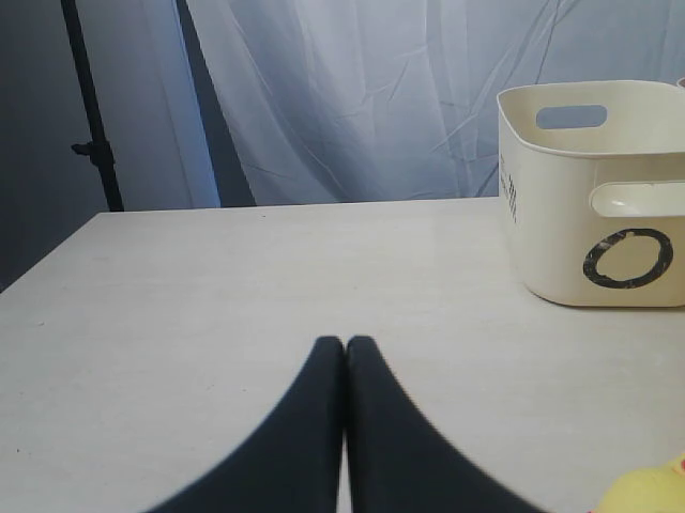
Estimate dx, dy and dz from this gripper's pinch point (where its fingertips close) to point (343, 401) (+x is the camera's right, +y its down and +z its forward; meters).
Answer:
(-0.001, -0.001, -0.024)

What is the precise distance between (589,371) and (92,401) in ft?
1.225

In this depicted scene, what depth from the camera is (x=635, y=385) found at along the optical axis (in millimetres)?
374

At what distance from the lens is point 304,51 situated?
805 mm

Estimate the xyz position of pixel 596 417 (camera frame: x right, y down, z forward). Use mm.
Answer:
(169, 122, 352)

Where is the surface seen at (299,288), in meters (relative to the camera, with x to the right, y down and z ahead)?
(-0.042, 0.055, 0.526)

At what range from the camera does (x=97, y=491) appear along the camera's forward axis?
1.097 feet

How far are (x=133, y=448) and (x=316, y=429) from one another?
0.337 metres

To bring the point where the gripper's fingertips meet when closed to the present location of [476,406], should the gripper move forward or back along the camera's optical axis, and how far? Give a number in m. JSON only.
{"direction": "forward", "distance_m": 0.249}

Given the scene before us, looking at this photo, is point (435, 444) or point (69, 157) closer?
point (435, 444)

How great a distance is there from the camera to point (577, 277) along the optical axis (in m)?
0.433

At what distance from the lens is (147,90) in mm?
991

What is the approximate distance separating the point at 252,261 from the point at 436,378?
265 mm

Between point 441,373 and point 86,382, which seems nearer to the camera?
point 441,373

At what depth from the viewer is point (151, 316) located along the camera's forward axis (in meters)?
0.504

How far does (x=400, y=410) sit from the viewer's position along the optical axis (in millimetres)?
84

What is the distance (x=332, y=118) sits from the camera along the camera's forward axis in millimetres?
842

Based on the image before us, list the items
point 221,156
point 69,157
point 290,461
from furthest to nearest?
point 221,156 → point 69,157 → point 290,461

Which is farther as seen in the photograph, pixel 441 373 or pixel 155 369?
pixel 155 369

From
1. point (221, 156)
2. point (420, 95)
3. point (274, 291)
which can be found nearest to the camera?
point (274, 291)

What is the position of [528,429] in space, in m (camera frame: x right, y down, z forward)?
(0.123, 0.129, 0.348)

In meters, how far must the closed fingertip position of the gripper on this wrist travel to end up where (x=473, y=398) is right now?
0.286

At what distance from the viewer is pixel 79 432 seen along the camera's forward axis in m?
0.380

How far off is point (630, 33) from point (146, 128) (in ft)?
2.720

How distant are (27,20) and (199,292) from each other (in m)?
0.632

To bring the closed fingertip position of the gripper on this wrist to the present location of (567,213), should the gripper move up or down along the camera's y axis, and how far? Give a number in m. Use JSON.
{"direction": "up", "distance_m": 0.047}
